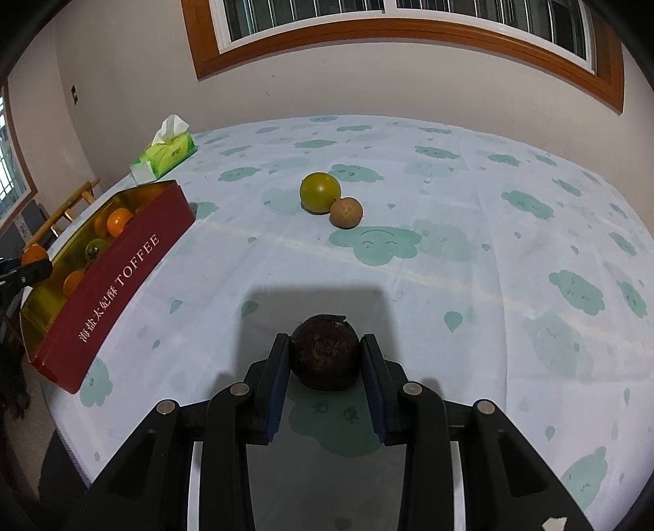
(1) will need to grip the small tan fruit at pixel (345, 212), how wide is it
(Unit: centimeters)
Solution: 2.6 cm
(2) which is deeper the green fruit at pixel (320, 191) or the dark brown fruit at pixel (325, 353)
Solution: the green fruit
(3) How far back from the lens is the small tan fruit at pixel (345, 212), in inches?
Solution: 7.4 in
